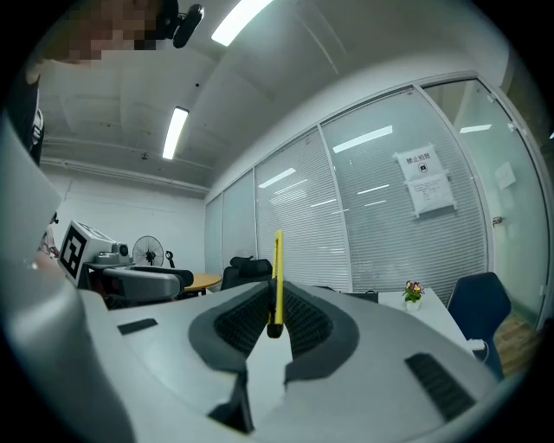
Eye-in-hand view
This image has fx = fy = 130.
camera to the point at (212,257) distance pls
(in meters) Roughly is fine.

2.61

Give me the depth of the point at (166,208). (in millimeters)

2694

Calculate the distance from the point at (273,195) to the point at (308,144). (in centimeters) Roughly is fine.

70

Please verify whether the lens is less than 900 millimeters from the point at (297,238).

no

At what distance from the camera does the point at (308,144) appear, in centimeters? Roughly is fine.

125

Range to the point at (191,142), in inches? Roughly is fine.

97

